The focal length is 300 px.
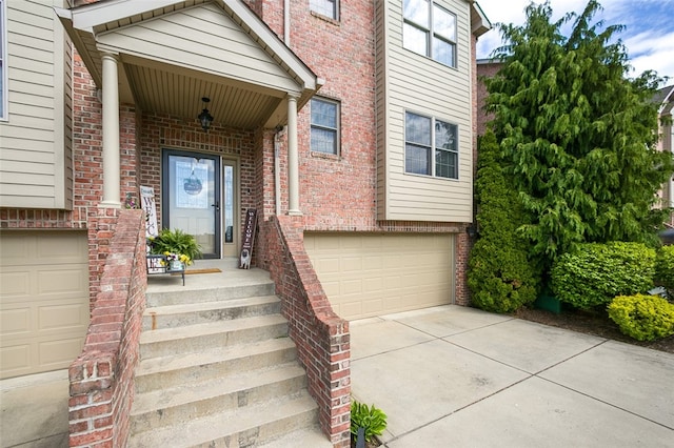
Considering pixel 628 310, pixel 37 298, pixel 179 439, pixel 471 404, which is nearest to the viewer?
pixel 179 439

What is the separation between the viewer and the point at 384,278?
6.41 metres

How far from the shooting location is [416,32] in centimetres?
652

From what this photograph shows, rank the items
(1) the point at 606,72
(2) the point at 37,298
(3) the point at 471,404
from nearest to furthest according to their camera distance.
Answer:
(3) the point at 471,404
(2) the point at 37,298
(1) the point at 606,72

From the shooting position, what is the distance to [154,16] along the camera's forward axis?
313 centimetres

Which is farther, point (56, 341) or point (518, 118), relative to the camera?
point (518, 118)

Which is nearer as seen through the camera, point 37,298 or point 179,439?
point 179,439

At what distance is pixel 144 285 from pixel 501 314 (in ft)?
21.9

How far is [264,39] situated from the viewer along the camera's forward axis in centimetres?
360

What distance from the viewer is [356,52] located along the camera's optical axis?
595 centimetres

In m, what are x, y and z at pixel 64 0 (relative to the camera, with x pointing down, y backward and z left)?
(-2.73, -3.61, 3.32)

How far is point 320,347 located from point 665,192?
54.3 feet

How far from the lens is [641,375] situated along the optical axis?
148 inches

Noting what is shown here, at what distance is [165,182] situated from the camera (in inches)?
190

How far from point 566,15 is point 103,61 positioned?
8.52 metres

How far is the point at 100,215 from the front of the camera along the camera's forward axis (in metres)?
2.91

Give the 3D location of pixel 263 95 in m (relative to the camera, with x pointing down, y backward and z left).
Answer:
(-1.81, -4.15, 1.02)

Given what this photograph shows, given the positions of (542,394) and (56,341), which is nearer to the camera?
(542,394)

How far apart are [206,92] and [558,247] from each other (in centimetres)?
723

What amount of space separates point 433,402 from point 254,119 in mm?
4723

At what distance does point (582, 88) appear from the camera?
6.35 m

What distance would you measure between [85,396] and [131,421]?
2.18 ft

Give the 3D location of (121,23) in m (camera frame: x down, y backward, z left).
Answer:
(-2.01, -2.97, 2.16)
